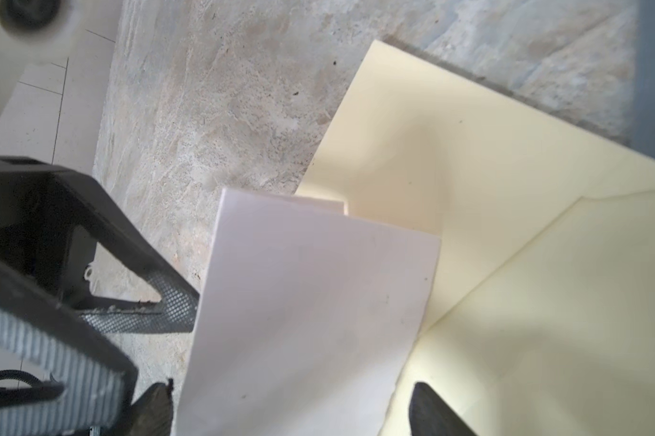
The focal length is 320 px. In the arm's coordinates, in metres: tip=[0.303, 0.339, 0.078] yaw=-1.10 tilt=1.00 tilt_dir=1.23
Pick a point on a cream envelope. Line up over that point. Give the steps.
Cream envelope: pixel (534, 307)
Spot straight below the gripper: (330, 383)
Offset right in the image ≈ 0.055 m
Offset up in the image ≈ 0.025 m
Image right, in the arm's axes = (cos(yaw), sin(yaw)) = (cos(-1.10), sin(-1.10)) = (0.454, -0.891)
Image up, in the arm's axes = (-sin(yaw), cos(yaw)) = (0.891, 0.454)
Move = offset right · image right + offset up · image up = 0.055 · (0.454, -0.891) + 0.025 · (0.891, 0.454) = (0.047, -0.038) m
New position = tip + move = (0.303, 0.339) + (0.047, -0.038) = (0.350, 0.301) m
Length of the move = √(0.047² + (-0.038)²) = 0.060 m
Lined up before the move (within 0.02 m)? 0.060 ≥ 0.02, so no
